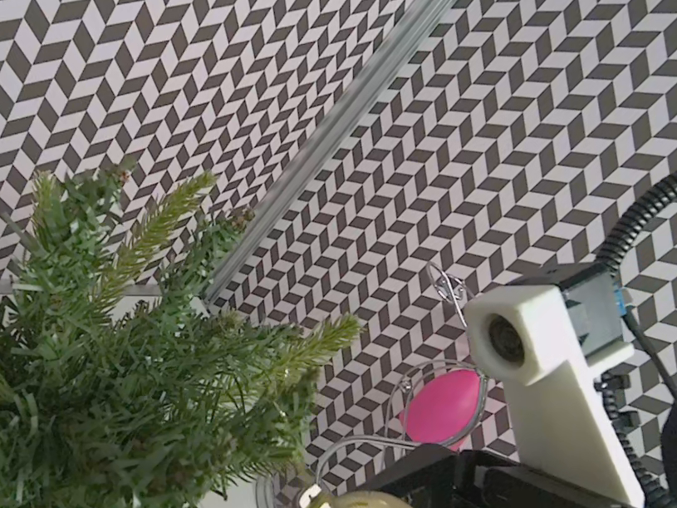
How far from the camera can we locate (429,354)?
0.794 meters

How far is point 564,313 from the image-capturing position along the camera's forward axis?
23.2 centimetres

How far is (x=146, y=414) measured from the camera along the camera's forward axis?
166mm

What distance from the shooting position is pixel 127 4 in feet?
1.556

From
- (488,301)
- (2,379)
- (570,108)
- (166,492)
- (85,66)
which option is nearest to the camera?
(166,492)

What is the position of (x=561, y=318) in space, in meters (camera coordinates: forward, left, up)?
(0.231, -0.077, -0.023)

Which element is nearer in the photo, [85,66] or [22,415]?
[22,415]

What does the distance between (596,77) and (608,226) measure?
0.514 ft

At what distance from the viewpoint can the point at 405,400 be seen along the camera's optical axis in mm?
806

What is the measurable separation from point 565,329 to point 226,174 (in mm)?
581

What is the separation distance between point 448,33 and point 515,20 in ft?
0.243

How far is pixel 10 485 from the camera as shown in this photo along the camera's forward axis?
5.29 inches

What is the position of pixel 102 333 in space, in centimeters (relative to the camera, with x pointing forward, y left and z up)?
(18.1, 8.2, -2.6)

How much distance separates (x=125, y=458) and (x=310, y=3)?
587 mm

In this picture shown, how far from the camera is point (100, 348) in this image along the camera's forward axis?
175 mm

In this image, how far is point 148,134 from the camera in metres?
0.595

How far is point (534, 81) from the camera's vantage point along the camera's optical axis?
2.474ft

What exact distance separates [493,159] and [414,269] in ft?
0.520

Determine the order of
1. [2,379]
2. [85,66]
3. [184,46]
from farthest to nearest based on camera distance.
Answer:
[184,46]
[85,66]
[2,379]

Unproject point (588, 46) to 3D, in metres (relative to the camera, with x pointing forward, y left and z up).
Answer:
(0.734, -0.264, 0.215)

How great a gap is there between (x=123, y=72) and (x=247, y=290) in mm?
446

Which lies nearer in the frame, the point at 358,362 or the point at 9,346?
the point at 9,346
